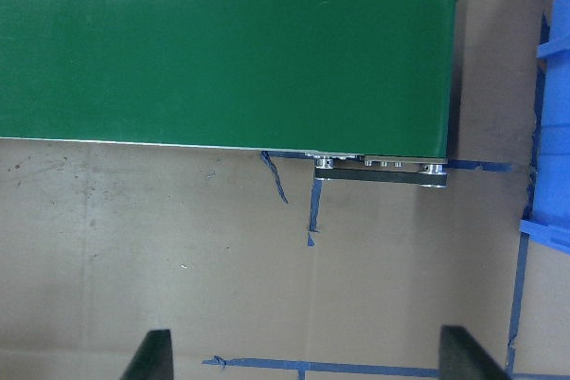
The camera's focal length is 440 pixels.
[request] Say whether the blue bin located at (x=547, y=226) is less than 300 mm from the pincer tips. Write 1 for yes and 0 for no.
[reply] 0
